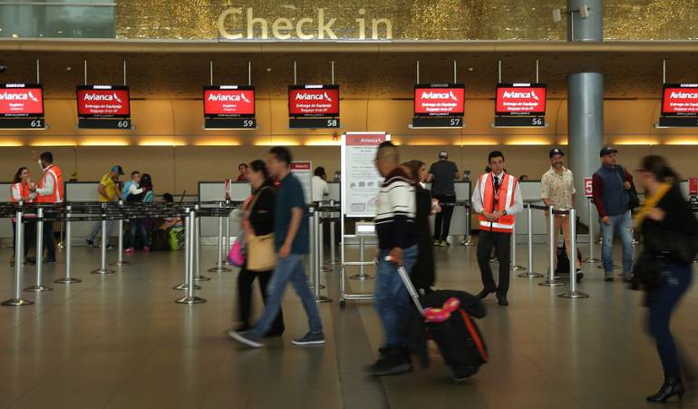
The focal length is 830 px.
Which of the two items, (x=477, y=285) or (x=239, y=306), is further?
(x=477, y=285)

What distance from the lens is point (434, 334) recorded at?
5.57 m

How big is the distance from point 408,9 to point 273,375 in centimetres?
1135

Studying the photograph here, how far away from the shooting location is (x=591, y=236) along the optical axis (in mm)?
13844

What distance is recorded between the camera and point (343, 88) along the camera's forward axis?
2008 cm

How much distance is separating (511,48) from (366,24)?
109 inches

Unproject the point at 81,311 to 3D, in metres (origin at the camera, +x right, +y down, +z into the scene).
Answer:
(-2.79, 1.11, 8.62)

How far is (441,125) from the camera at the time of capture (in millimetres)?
16375

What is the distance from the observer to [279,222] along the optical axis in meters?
6.59

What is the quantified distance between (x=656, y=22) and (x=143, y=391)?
13.6m

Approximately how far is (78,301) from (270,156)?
3.85 m

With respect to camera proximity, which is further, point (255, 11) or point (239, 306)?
point (255, 11)

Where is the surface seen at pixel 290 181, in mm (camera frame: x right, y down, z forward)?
(-468, -182, 6637)

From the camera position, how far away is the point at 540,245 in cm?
1767

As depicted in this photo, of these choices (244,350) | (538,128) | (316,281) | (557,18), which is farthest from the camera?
(538,128)

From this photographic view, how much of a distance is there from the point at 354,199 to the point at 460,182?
964cm

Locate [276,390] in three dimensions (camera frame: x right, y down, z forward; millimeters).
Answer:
(-464, 1183, 5273)

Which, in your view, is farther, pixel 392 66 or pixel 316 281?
pixel 392 66

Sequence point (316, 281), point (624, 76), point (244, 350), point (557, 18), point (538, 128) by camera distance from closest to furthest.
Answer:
1. point (244, 350)
2. point (316, 281)
3. point (557, 18)
4. point (624, 76)
5. point (538, 128)

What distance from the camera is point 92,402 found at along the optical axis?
4992 millimetres

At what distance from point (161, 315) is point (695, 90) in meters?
12.7

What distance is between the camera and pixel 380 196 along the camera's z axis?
598 centimetres

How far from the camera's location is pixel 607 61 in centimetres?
1617
